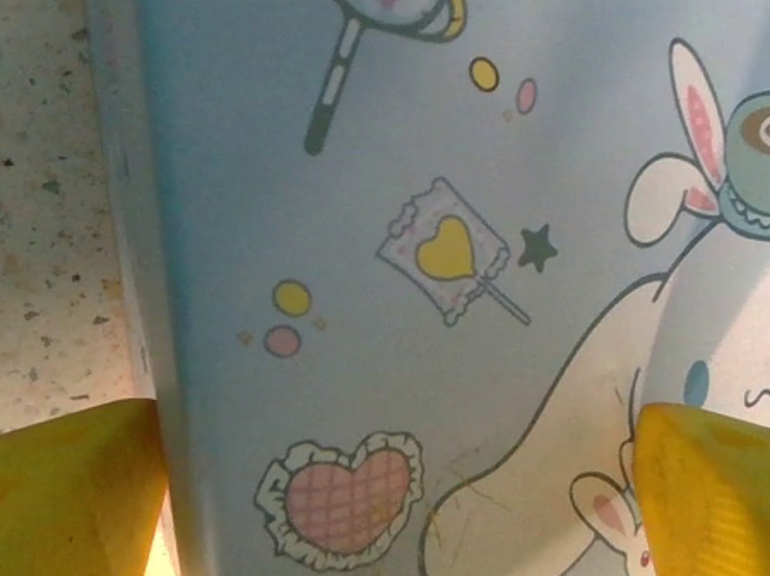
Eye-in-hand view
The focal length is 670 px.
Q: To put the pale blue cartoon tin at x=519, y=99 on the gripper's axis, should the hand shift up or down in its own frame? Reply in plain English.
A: To aim directly at the pale blue cartoon tin at x=519, y=99, the end effector must shift, in its own frame, up.
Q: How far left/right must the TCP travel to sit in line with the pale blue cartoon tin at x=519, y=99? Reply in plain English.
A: Relative to the jaws, the side-to-side position of the pale blue cartoon tin at x=519, y=99 is 0.5 inches right.
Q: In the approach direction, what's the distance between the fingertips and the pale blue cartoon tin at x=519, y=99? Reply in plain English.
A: Along where the gripper points, the separation between its tips and the pale blue cartoon tin at x=519, y=99 is 0.3 inches.
